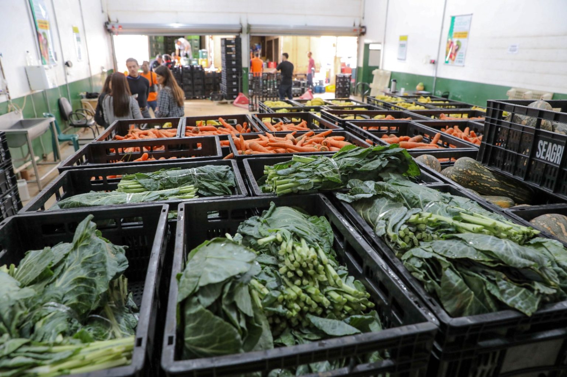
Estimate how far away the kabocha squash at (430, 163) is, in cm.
277.3
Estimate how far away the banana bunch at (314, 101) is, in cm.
645.7
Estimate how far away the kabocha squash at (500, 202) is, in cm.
227.1
